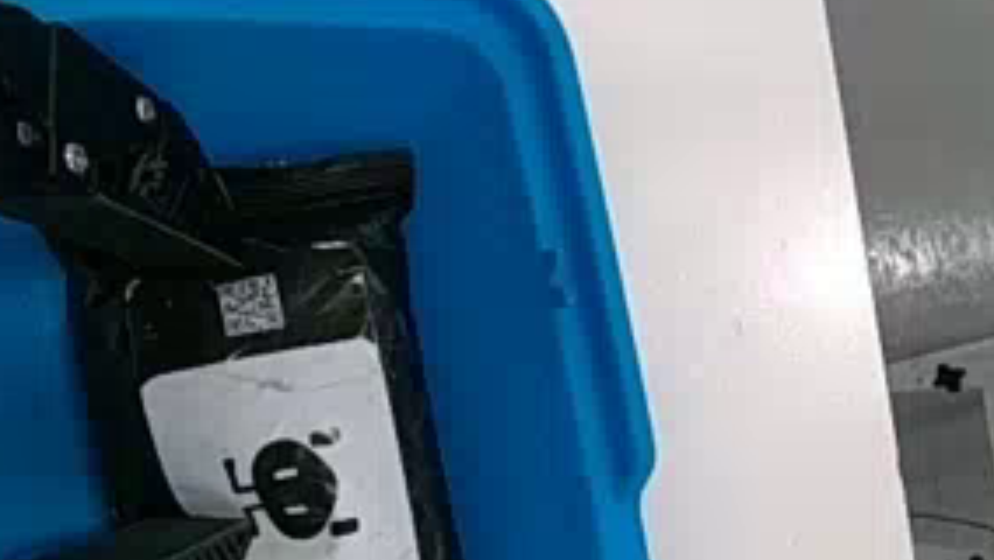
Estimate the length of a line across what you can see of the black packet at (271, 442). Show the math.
Actual size ≈ 8.9 cm
Edge pixels: (105, 470), (430, 417)
Apparent size = sqrt((430 - 105)^2 + (470 - 417)^2) = 329 px
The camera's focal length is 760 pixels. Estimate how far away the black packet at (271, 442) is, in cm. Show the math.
Distance from the camera = focal length * actual size / apparent size = 760 * 8.9 / 329 = 20.6 cm
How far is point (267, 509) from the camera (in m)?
0.20
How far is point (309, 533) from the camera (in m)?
0.20
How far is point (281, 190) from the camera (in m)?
0.20
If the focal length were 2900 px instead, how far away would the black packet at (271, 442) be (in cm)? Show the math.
Distance from the camera = focal length * actual size / apparent size = 2900 * 8.9 / 329 = 78.4 cm
